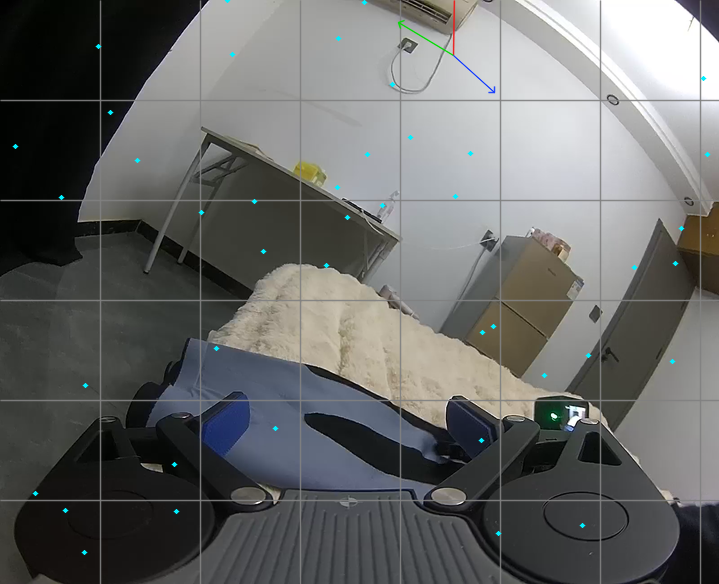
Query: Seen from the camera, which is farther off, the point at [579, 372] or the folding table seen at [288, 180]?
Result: the point at [579, 372]
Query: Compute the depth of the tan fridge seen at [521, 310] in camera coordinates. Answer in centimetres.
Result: 137 cm
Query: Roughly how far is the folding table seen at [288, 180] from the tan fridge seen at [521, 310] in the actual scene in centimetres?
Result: 115 cm
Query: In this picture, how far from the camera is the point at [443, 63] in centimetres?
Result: 142 cm
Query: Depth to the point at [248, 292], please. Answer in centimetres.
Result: 177 cm
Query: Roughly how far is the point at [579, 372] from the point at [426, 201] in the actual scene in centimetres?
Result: 149 cm
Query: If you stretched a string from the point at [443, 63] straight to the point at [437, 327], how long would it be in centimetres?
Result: 151 cm
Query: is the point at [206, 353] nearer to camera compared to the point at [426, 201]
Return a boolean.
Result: true
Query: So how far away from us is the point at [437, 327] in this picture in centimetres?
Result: 180 cm
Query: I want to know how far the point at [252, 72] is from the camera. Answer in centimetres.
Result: 147 cm
